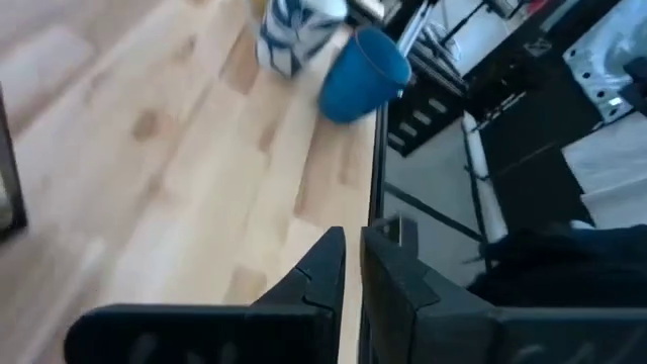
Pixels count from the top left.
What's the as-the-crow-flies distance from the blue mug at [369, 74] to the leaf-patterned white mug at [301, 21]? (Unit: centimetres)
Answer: 9.3
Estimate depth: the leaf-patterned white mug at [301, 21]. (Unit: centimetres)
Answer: 35.3
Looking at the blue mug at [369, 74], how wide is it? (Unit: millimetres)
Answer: 80
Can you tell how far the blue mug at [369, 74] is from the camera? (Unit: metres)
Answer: 0.367
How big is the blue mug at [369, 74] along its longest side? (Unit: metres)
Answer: 0.125
